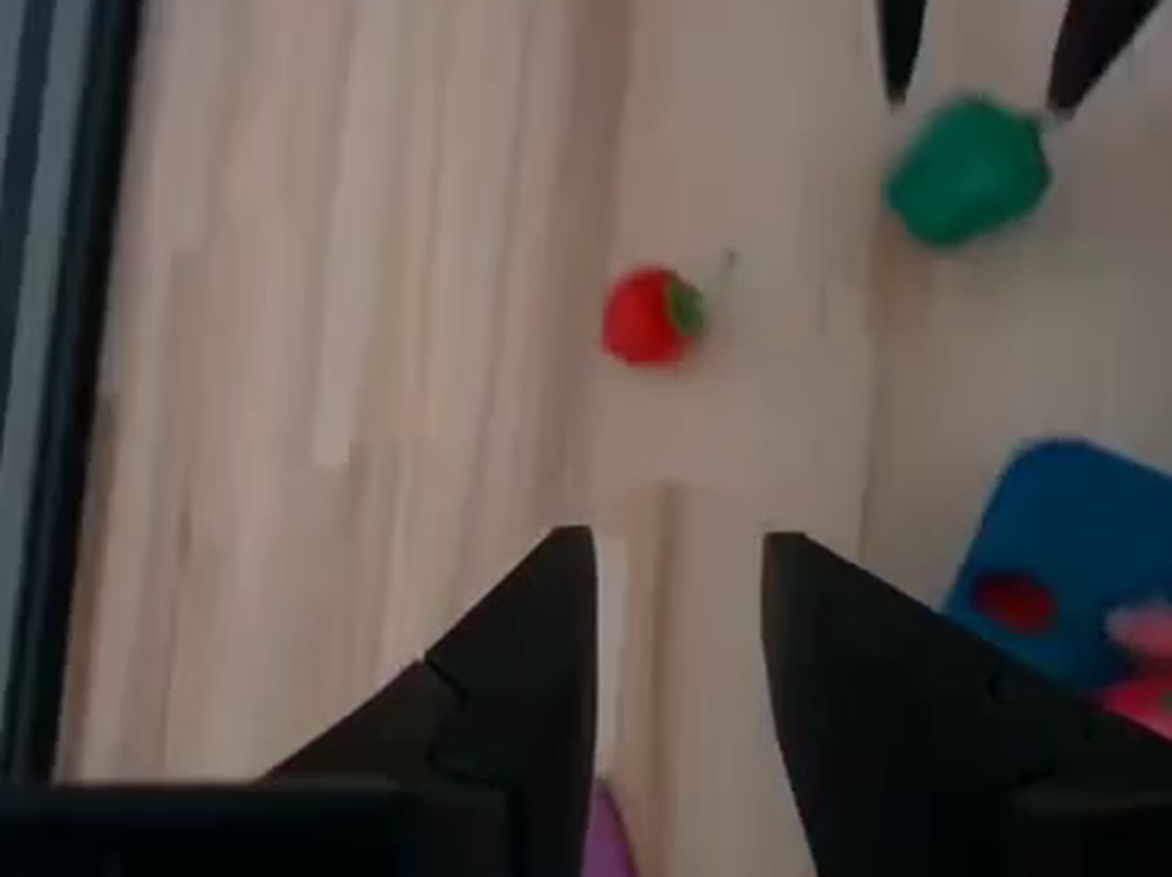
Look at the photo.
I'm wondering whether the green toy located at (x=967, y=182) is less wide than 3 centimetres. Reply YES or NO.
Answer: NO
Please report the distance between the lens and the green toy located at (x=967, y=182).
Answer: Roughly 36.5 centimetres.
